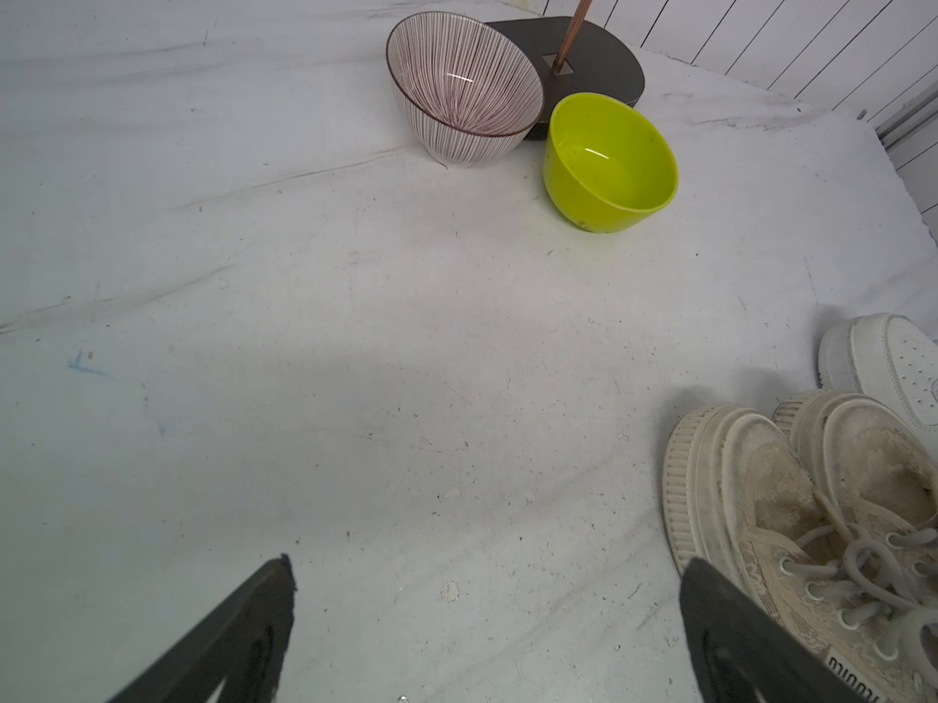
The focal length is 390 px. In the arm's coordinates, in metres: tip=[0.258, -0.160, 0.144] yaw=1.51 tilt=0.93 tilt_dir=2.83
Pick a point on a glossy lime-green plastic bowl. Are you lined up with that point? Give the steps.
Glossy lime-green plastic bowl: at (610, 161)
Spot straight below the gripper: (395, 556)
Error right in the image ≈ 0.166 m
Error up in the image ≈ 0.298 m
Image right, in the arm's axes = (cos(yaw), sin(yaw)) = (cos(1.51), sin(1.51)) = (0.061, 0.998)
Image up, in the arm's axes = (-sin(yaw), cos(yaw)) = (-0.998, 0.061)
Move = error right · image right + error up · image up = 0.166 · (0.061, 0.998) + 0.298 · (-0.998, 0.061) = (-0.287, 0.184) m
Target = tip + move = (0.258, -0.160) + (-0.287, 0.184) = (-0.029, 0.024) m
Length of the move = √((-0.287)² + 0.184²) = 0.341 m
Lined up (within 0.02 m)? 0.341 ≥ 0.02, so no
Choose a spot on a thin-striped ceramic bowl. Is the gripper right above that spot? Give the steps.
Thin-striped ceramic bowl: at (464, 85)
Spot straight below the gripper: (395, 556)
Error right in the image ≈ 0.027 m
Error up in the image ≈ 0.321 m
Image right, in the arm's axes = (cos(yaw), sin(yaw)) = (cos(1.51), sin(1.51)) = (0.061, 0.998)
Image up, in the arm's axes = (-sin(yaw), cos(yaw)) = (-0.998, 0.061)
Move = error right · image right + error up · image up = 0.027 · (0.061, 0.998) + 0.321 · (-0.998, 0.061) = (-0.319, 0.047) m
Target = tip + move = (0.258, -0.160) + (-0.319, 0.047) = (-0.061, -0.113) m
Length of the move = √((-0.319)² + 0.047²) = 0.322 m
Lined up (within 0.02 m)? 0.322 ≥ 0.02, so no
